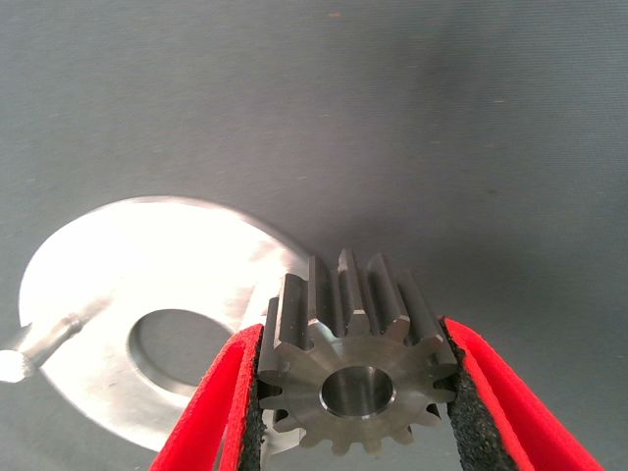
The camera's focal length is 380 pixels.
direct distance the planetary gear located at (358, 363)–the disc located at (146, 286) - 9.7cm
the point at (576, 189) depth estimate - 12.0cm
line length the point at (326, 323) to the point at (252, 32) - 8.5cm
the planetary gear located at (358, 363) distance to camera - 7.6cm
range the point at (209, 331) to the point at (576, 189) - 14.3cm
